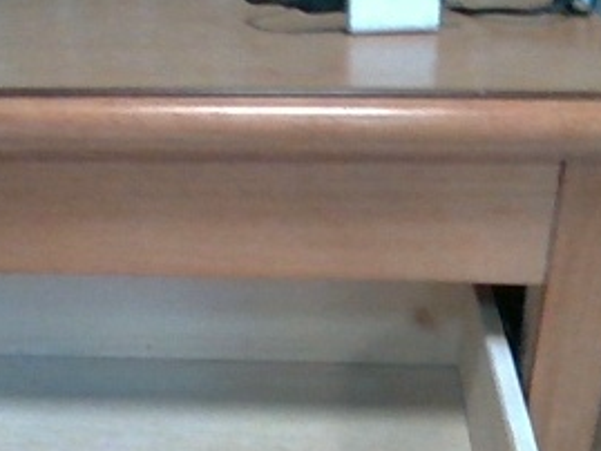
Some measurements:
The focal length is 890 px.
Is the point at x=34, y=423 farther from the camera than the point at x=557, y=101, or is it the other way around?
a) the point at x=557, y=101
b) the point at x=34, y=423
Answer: b) the point at x=34, y=423
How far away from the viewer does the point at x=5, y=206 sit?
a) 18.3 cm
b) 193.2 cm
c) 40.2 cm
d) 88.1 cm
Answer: c) 40.2 cm
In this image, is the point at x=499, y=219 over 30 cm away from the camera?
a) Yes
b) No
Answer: a) Yes
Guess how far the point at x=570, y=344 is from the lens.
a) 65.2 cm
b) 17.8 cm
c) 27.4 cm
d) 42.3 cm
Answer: d) 42.3 cm
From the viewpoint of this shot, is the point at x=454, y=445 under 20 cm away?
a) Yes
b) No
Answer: b) No
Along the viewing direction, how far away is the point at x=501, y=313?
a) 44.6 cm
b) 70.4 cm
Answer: a) 44.6 cm
